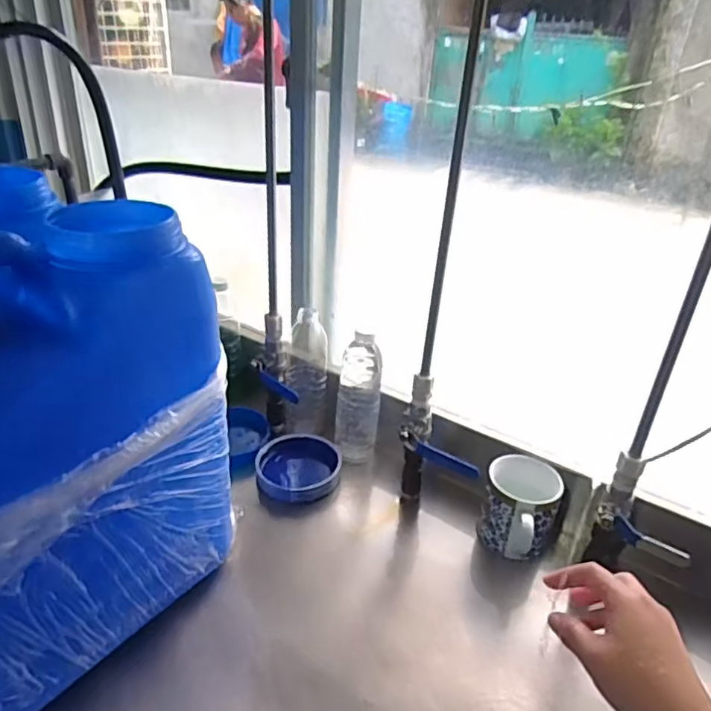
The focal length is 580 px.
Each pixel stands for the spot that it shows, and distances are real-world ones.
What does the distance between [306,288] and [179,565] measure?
1.678 feet

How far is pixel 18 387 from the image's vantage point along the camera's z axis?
40.9 centimetres

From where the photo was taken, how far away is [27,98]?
1180 millimetres

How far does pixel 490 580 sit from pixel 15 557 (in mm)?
578

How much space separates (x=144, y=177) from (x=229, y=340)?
0.437 metres

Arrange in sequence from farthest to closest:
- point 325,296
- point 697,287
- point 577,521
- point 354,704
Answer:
1. point 325,296
2. point 577,521
3. point 354,704
4. point 697,287

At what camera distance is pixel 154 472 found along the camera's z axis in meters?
0.531

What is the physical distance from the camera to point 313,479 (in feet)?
2.802

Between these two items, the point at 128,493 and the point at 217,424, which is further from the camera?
the point at 217,424

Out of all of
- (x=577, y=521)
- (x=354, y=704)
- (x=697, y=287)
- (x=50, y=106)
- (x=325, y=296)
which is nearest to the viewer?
(x=697, y=287)

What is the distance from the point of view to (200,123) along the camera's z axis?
1046mm

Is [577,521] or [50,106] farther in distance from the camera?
[50,106]

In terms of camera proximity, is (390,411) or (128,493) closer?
(128,493)

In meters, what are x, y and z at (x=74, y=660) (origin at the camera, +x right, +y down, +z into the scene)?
(-0.258, 0.280, 0.532)

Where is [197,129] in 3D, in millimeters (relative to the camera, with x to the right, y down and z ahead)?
(-287, -412, 1057)

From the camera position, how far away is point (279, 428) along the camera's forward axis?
36.39 inches

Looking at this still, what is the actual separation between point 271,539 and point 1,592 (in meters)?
0.457

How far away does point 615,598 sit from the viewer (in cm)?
39.7

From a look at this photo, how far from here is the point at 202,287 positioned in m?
0.533

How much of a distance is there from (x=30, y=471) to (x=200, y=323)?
0.614ft

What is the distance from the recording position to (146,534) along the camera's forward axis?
0.545 m

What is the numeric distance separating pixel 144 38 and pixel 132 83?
5.083ft

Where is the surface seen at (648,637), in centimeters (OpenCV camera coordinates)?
(18.8, 18.1, 37.1)
